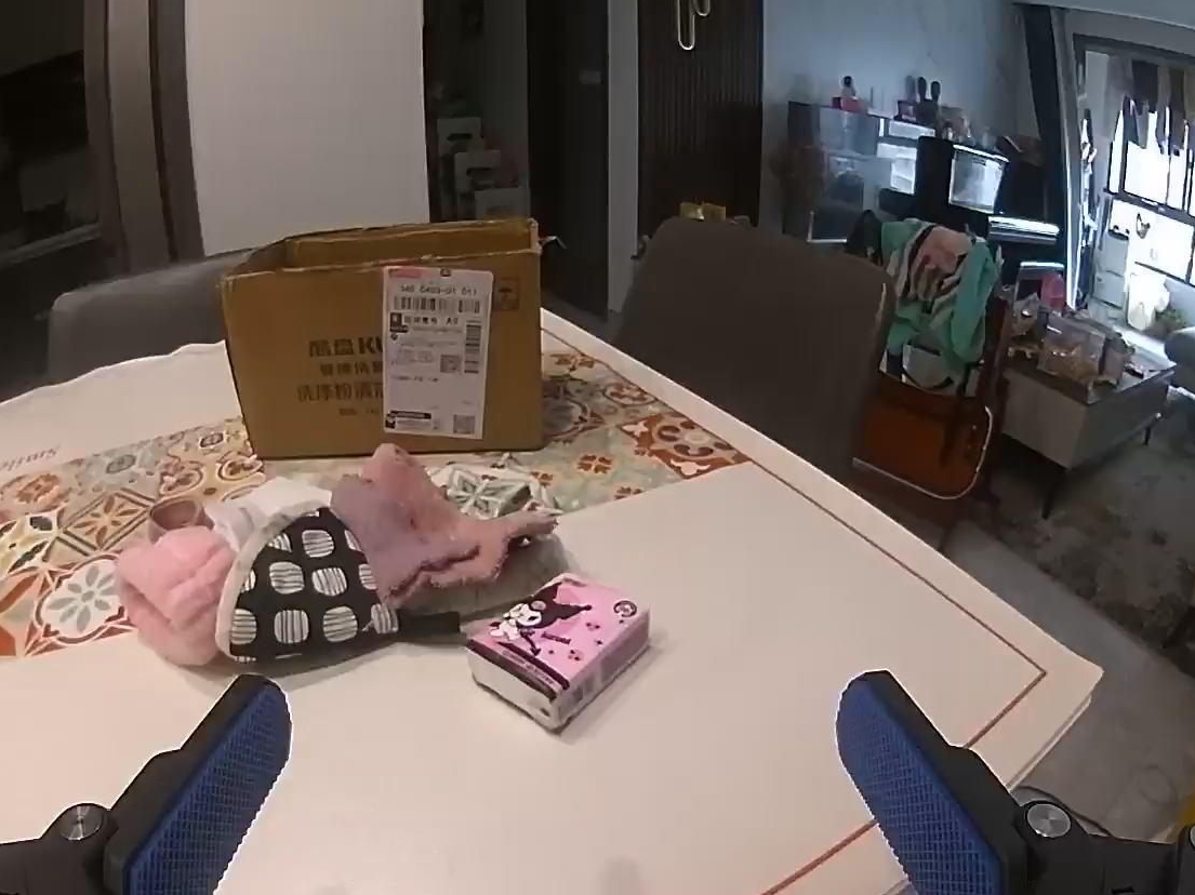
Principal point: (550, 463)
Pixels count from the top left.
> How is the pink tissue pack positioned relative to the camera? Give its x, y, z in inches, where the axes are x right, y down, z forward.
0.0, 2.7, 11.1
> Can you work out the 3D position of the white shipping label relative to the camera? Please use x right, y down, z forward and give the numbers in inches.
-3.4, -4.5, 17.1
